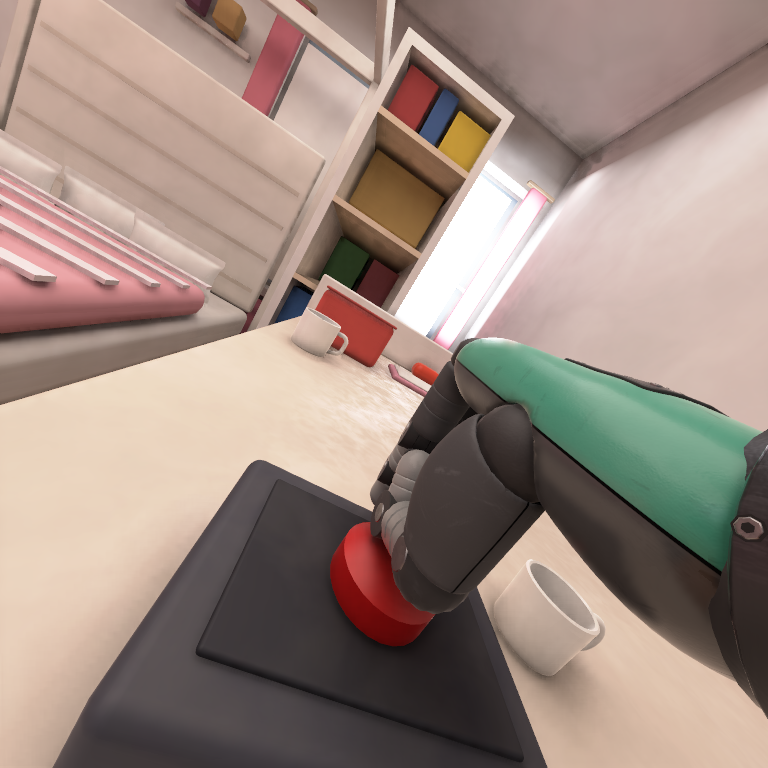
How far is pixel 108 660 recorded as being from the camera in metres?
0.133

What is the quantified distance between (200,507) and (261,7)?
3.201 meters

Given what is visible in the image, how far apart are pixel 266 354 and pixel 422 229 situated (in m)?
1.348

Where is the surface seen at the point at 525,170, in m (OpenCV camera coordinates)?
(1.086, -1.639, 2.388)

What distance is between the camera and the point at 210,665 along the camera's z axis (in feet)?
0.332

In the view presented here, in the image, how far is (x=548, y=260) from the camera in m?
2.051

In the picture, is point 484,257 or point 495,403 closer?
point 495,403

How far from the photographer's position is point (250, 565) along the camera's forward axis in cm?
13.5

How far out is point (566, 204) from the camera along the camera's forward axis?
224.4 cm

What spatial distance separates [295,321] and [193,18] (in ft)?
8.266

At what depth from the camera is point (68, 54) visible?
1656mm

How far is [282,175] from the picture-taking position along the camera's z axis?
186.6 centimetres

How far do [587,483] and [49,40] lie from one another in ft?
9.873

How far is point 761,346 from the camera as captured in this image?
0.788 metres

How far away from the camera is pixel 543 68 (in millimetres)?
1929

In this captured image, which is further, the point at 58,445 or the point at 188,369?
the point at 188,369

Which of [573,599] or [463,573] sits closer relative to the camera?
[463,573]

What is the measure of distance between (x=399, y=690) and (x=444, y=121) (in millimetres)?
1756

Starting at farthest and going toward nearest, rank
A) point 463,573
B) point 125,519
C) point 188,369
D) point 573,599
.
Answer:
point 188,369
point 573,599
point 125,519
point 463,573

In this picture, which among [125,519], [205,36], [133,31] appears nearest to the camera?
[125,519]

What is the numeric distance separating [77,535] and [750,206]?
67.48 inches

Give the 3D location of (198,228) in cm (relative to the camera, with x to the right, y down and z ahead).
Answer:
(-114.1, -95.6, 191.4)

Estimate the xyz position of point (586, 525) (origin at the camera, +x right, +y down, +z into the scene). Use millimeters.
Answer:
(44, 31, 67)
